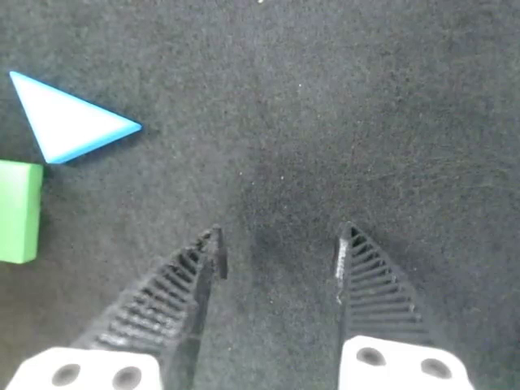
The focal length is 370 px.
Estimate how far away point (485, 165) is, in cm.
12.8
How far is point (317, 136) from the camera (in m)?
0.131
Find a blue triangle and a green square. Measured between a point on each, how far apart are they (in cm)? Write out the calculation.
Blue triangle: pixel (70, 126), depth ≈ 12.9 cm
Green square: pixel (18, 211), depth ≈ 13.5 cm
Difference across the image ≈ 3.7 cm
Depth difference = 13.5 - 12.9 = 0.6 cm
Total distance = sqrt(difference across the image^2 + depth difference^2) = sqrt(3.7^2 + 0.6^2) = 3.7 cm
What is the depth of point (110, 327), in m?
0.084
